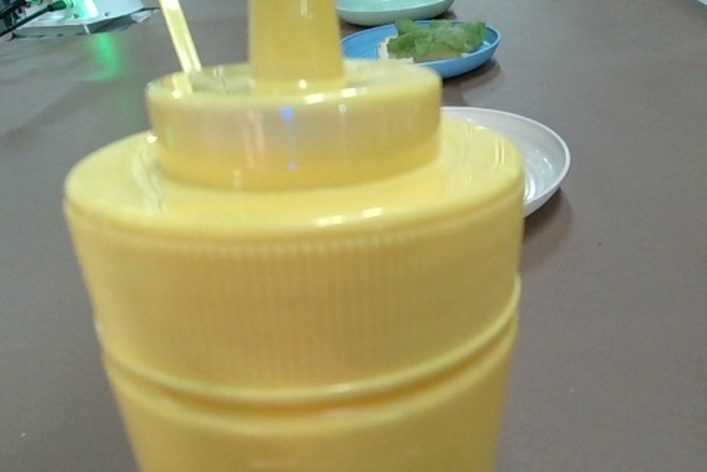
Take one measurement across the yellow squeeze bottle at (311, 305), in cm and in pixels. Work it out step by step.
Physical size: about 5.6 cm
Edges: (93, 305), (516, 305)
Size in pixels = 516 - 93 = 423 px
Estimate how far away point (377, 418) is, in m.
0.07
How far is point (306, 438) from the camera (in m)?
0.07
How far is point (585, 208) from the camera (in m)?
0.39
